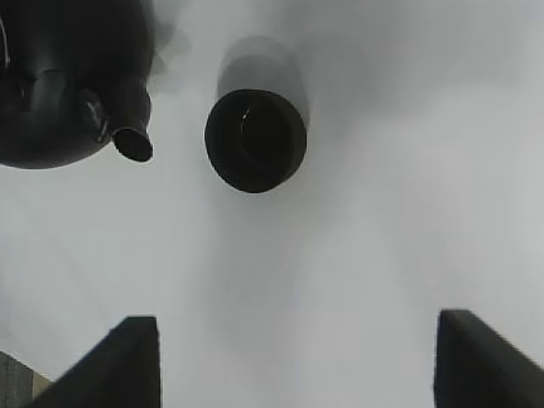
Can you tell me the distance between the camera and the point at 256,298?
360 millimetres

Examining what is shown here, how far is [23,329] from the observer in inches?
18.05

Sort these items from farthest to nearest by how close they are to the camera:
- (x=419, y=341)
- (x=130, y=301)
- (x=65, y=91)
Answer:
(x=130, y=301) → (x=419, y=341) → (x=65, y=91)

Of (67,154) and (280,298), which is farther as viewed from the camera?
(280,298)

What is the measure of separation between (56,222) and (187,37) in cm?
16.1

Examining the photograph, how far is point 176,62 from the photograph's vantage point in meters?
0.351

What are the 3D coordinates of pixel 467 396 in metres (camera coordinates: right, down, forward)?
(0.031, 0.031, 0.102)

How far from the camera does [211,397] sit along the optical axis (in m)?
0.392

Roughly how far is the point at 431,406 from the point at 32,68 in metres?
0.251

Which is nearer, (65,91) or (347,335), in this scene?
(65,91)

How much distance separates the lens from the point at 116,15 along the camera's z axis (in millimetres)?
302

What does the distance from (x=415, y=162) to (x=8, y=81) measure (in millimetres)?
187

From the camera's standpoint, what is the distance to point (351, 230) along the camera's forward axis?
32.4 centimetres

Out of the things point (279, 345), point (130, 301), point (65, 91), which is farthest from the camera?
point (130, 301)

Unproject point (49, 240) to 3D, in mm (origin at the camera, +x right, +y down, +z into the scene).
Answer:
(-148, 24, 427)

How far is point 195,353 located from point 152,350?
0.934 ft

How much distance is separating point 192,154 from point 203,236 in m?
0.048

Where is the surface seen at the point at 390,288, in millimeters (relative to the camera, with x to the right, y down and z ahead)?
(60, 43, 321)

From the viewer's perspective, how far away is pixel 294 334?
35.4 centimetres

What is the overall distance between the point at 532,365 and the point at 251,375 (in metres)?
0.294

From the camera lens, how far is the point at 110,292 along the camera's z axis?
412 millimetres

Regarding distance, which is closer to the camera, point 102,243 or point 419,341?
point 419,341

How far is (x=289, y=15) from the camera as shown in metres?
0.314
